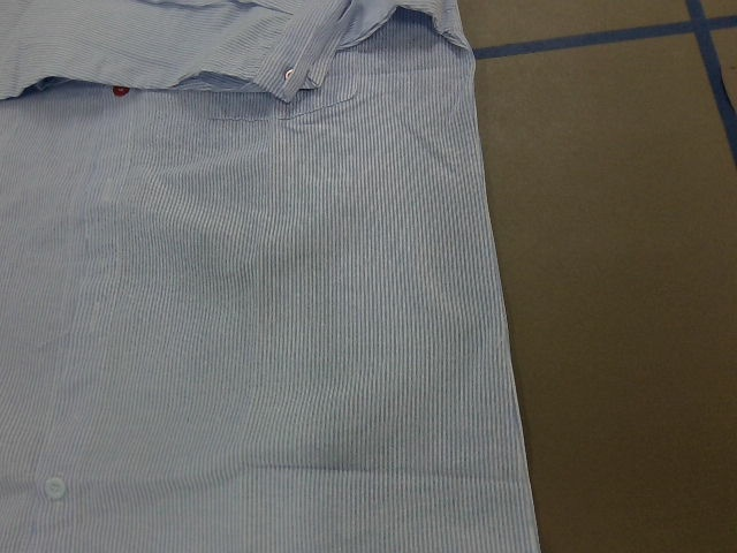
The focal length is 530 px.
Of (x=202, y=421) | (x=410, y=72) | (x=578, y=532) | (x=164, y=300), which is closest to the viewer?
(x=578, y=532)

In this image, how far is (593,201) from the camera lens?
13.19 inches

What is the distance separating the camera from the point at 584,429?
29.4 centimetres

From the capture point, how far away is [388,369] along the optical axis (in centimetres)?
31.4

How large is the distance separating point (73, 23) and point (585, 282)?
0.437 meters

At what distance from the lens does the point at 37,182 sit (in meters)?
0.393

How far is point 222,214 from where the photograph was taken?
36.2 cm

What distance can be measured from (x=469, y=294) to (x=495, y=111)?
0.434 feet

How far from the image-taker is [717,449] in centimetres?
28.2

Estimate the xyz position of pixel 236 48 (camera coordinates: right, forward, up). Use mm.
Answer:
(-96, 385, 163)

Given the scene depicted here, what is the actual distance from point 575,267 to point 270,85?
239mm

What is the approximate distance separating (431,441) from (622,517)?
10.5 centimetres

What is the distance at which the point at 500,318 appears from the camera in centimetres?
31.6

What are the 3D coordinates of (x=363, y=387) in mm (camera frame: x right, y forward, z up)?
(-4, 312, -66)

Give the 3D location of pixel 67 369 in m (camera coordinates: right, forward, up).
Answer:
(-0.195, 0.343, -0.061)

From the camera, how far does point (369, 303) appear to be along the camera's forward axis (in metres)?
0.331

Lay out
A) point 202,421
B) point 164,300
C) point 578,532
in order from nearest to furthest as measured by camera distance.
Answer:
point 578,532 → point 202,421 → point 164,300

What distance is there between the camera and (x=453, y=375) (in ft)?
1.026

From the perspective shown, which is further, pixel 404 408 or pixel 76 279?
pixel 76 279

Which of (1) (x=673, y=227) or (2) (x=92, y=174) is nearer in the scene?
(1) (x=673, y=227)

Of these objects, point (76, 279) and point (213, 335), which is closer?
point (213, 335)

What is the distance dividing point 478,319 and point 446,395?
4.9 cm

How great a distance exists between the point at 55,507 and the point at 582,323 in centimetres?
32.9
